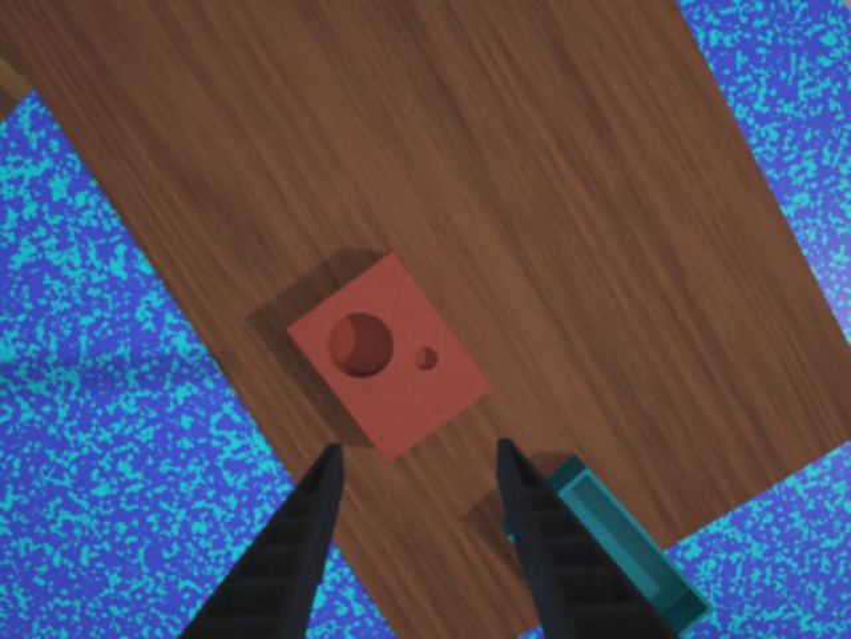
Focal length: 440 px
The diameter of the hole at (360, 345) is 26 mm.
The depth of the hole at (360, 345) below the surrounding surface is 13 mm.
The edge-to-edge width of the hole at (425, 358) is 10 mm.
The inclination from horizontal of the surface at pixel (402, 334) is 0°.
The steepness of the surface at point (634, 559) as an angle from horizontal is 0°.
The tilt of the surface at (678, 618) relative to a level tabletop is 90°.
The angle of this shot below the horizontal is 85°.
